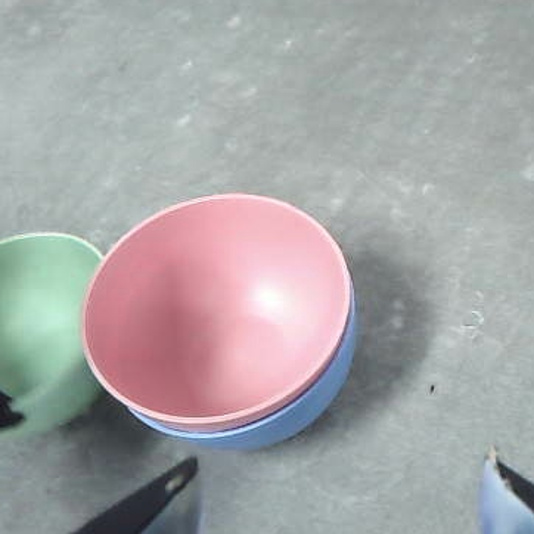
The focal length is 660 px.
1. To get the green bowl at (3, 311) out of the picture by the shortest sideways route, do I slide it left or right?
left
2. Which thirds line could the green bowl at (3, 311) reach without crossing the centre of the frame: right or left?
left
